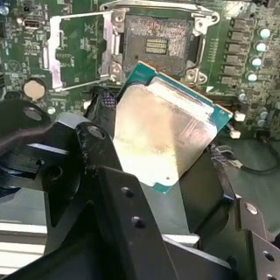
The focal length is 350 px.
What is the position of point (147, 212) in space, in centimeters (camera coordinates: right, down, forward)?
(0.2, 1.7, 8.2)

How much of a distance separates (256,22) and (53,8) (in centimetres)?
17.5

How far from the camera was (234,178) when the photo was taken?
321 mm

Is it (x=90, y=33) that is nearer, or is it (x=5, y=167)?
(x=5, y=167)

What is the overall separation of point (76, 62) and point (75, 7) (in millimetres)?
49

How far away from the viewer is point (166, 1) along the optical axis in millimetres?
296

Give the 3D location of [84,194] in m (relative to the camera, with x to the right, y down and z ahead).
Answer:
(-0.015, 0.014, 0.091)

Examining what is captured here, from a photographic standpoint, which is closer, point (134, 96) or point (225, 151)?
point (134, 96)

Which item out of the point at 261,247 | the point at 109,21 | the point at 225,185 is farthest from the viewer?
the point at 109,21

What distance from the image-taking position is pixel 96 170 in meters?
0.09

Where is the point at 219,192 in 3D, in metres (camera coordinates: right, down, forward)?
(0.029, 0.019, 0.127)

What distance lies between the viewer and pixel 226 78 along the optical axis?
32.7 centimetres

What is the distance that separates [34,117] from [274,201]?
0.814 ft

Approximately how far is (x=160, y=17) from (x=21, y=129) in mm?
237

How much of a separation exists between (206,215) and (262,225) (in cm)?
2.2

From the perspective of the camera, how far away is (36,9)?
0.30 metres

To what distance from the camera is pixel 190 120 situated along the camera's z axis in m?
0.14

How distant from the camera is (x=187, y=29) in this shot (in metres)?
0.31

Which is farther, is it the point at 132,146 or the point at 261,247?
the point at 132,146

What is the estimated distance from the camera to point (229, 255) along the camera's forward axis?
9.8cm

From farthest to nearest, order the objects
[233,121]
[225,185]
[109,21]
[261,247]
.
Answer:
[233,121]
[109,21]
[225,185]
[261,247]

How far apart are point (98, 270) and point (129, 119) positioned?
79 millimetres

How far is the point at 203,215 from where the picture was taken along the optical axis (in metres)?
0.13
